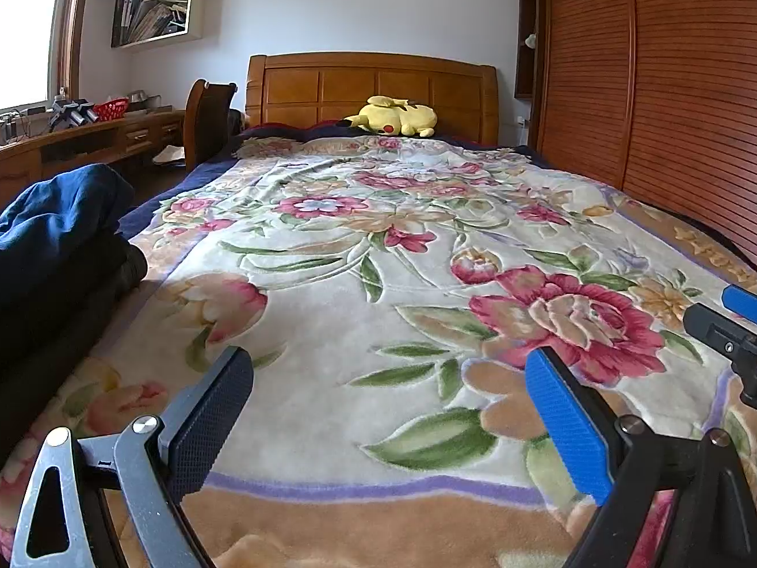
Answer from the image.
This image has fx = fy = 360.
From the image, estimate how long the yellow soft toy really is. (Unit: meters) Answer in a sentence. It comes to about 0.37m.
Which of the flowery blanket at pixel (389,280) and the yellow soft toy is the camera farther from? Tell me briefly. Farther: the yellow soft toy
